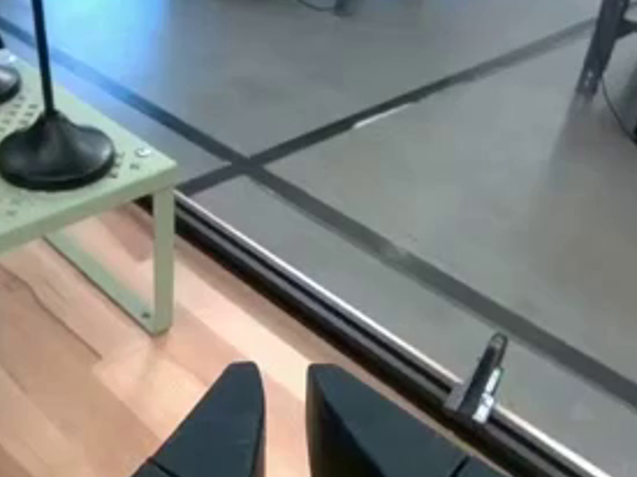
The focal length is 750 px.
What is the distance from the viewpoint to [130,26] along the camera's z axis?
3.196 m

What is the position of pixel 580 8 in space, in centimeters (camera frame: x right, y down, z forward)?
(121.7, -108.2, 377.0)

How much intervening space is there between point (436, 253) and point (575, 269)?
1.203 ft

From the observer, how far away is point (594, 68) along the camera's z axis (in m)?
2.968

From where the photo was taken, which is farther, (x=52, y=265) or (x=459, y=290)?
(x=459, y=290)

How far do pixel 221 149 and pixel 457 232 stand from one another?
31.13 inches

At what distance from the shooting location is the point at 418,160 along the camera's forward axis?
8.153 feet

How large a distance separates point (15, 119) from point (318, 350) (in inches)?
9.96

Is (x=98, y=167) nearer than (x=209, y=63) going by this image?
Yes

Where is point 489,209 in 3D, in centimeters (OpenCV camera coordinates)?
(49.3, -8.2, 229.3)

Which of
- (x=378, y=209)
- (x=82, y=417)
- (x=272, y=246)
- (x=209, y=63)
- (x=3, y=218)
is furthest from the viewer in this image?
(x=209, y=63)

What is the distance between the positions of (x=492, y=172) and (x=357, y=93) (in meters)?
0.639

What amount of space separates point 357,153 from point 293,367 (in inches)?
79.06

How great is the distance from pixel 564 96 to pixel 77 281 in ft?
8.920

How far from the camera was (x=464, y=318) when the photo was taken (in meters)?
1.872

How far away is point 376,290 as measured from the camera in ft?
6.294

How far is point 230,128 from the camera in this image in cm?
254.5

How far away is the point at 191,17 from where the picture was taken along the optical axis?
333.7cm

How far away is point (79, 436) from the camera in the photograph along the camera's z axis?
43.4 cm

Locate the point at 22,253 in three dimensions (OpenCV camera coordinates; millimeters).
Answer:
(-233, 11, 567)

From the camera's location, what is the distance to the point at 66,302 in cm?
52.9

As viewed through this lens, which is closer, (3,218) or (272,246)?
(3,218)

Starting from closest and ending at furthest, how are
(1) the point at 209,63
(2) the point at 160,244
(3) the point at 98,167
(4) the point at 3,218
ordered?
1. (4) the point at 3,218
2. (3) the point at 98,167
3. (2) the point at 160,244
4. (1) the point at 209,63
